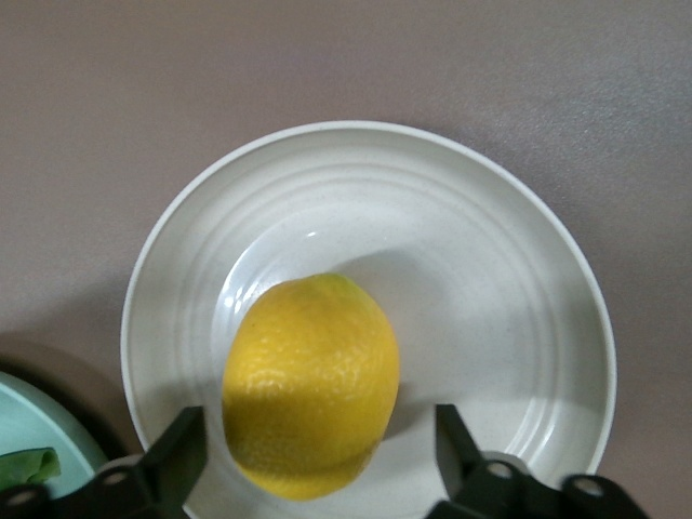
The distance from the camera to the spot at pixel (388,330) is 14.8 centimetres.
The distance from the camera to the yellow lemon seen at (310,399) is 12.7 centimetres.
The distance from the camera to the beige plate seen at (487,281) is 16.7 centimetres.
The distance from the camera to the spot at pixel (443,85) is 17.0 centimetres.
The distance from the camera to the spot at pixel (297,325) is 13.2 centimetres.
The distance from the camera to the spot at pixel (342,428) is 13.0 centimetres.
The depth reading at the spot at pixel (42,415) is 19.6 centimetres.
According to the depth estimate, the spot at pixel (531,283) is 16.0 centimetres from the camera.
